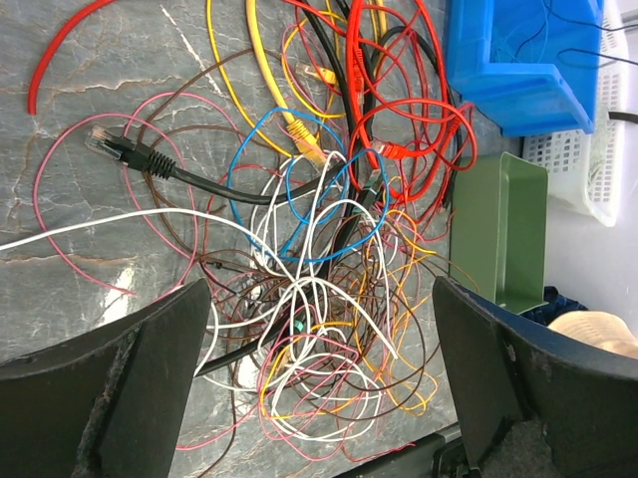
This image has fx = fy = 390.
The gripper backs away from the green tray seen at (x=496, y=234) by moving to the left.
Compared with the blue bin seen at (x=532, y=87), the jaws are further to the left in the image.
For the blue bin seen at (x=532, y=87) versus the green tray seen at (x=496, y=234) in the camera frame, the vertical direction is up.
